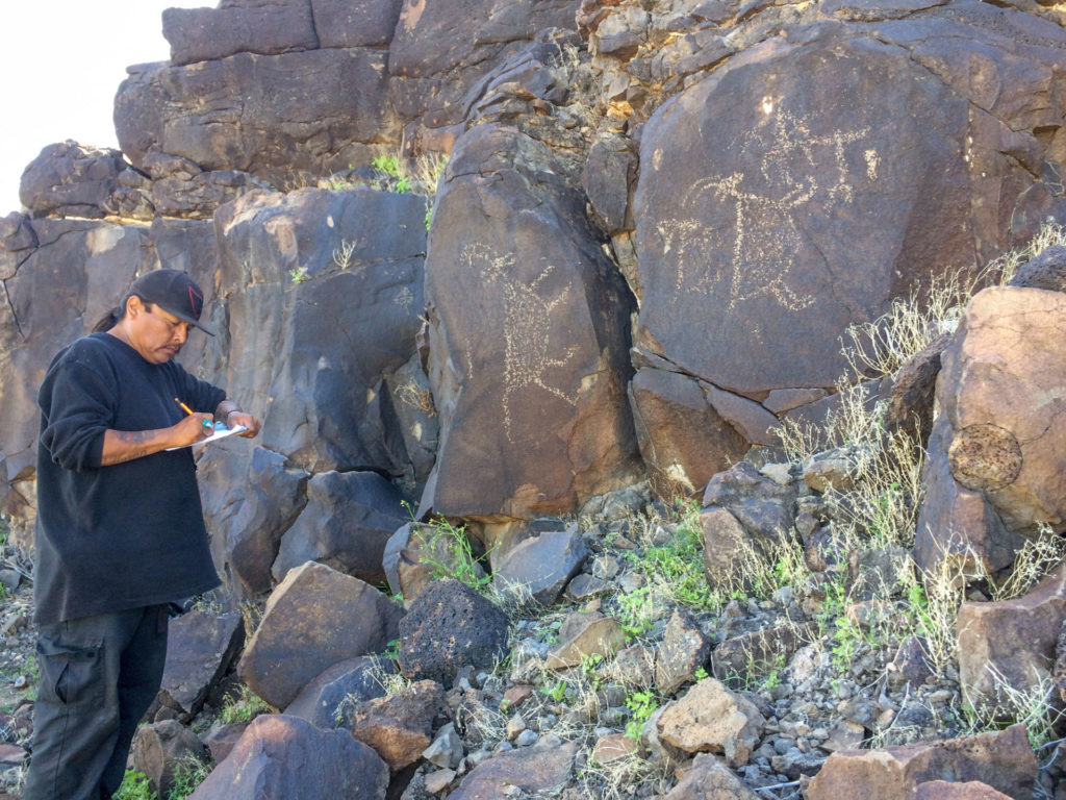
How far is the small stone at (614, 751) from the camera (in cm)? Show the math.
Opposite edges: (592, 753), (636, 742)
True size ≈ 15.0 cm
Size in pixels = √((636 - 592)² + (753 - 742)²) = 45 px
Focal length ≈ 920 px
Depth = focal length × true size / size in pixels = 920 × 15.0 / 45 = 306.7 cm
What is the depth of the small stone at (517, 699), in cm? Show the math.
Opposite edges: (501, 709), (528, 684)
True size ≈ 14.5 cm
Size in pixels = √((528 - 501)² + (709 - 684)²) = 37 px
Depth = focal length × true size / size in pixels = 920 × 14.5 / 37 = 360.5 cm
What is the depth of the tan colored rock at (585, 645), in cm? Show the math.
Opposite edges: (545, 660), (626, 636)
True size ≈ 33.6 cm
Size in pixels = √((626 - 545)² + (660 - 636)²) = 84 px
Depth = focal length × true size / size in pixels = 920 × 33.6 / 84 = 368.0 cm
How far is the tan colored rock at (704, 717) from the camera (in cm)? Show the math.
Opposite edges: (668, 704), (751, 752)
True size ≈ 29.6 cm
Size in pixels = √((751 - 668)² + (752 - 704)²) = 96 px
Depth = focal length × true size / size in pixels = 920 × 29.6 / 96 = 283.7 cm
